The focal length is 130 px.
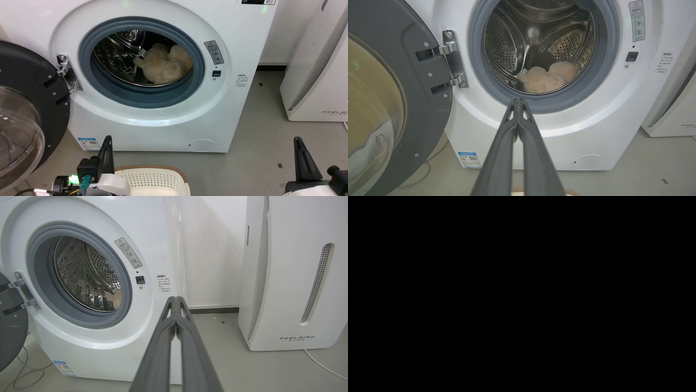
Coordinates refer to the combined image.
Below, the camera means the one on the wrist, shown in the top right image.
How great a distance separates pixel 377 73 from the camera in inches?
7.99

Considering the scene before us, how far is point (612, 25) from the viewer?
0.873 feet

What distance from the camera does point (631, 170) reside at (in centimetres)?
55.0

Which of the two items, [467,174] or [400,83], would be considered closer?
[400,83]

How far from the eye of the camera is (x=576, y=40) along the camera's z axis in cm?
64.3

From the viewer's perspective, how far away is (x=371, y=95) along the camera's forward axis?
16.9 centimetres

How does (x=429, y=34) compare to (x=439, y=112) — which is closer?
(x=429, y=34)

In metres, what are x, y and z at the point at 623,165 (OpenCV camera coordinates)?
(0.456, 0.312, 0.568)

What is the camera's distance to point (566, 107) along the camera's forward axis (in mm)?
383

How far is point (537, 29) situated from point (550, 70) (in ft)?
0.662

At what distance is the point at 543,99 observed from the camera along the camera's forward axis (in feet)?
1.425

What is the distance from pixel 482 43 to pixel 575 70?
388 mm

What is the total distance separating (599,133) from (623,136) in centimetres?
8.4

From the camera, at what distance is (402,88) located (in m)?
0.244

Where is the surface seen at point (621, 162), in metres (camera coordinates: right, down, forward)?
(0.457, 0.305, 0.580)

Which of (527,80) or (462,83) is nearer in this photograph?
(462,83)

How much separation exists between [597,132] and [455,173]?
23.01 inches
